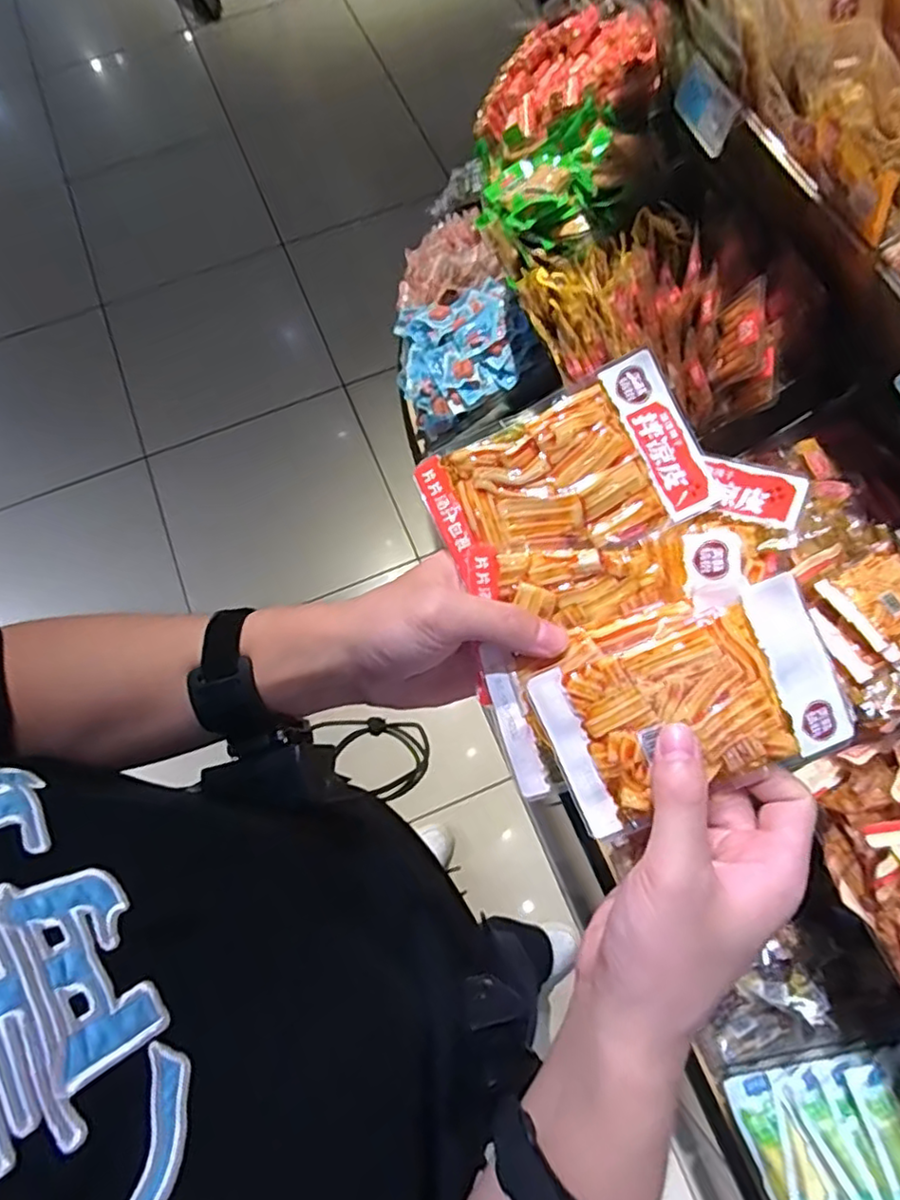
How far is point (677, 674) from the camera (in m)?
0.270
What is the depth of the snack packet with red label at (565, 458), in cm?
29.3
